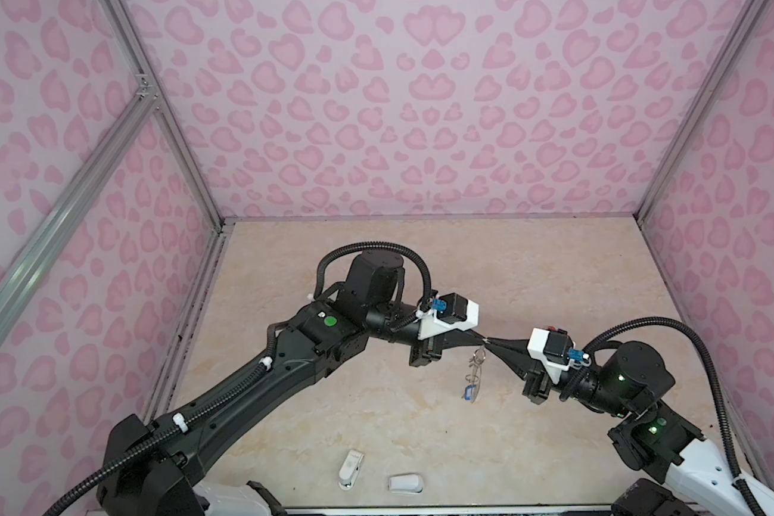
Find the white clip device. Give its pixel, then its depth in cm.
(349, 471), 78.4 cm
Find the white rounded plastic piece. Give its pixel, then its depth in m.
(404, 483), 0.786 m
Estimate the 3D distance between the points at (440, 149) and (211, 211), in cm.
63.9
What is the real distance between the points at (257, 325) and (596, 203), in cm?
94.4
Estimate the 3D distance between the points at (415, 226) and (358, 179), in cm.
19.6
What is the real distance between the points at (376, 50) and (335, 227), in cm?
47.3
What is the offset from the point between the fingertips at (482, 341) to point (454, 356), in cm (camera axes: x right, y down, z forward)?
-3.8, 2.7, 1.9
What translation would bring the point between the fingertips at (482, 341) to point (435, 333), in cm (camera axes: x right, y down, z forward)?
-7.3, -2.4, -7.2
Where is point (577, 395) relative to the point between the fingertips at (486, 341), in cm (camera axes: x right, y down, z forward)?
11.5, 6.4, -5.3
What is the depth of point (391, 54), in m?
0.92
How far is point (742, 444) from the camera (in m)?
0.89
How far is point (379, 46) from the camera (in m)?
0.91
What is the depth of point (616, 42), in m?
0.90
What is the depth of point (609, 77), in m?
0.96
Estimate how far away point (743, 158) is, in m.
0.91
